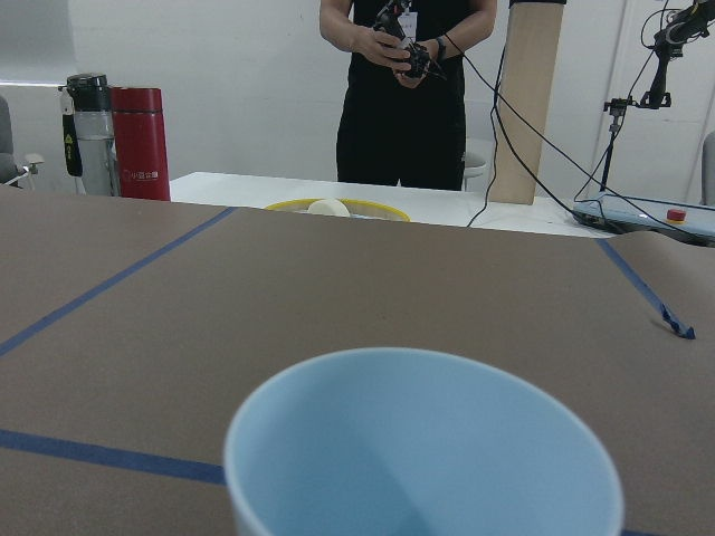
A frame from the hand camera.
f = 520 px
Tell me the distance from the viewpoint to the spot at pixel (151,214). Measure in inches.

Around 22.4 inches

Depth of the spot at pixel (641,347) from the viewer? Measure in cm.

Around 32.9 centimeters

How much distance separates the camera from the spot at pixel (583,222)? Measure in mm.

Around 983 millimeters

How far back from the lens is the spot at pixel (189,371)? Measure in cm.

Around 28.5 centimeters

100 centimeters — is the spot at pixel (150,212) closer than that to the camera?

Yes

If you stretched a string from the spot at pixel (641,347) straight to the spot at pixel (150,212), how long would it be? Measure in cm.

Around 49.2 centimeters

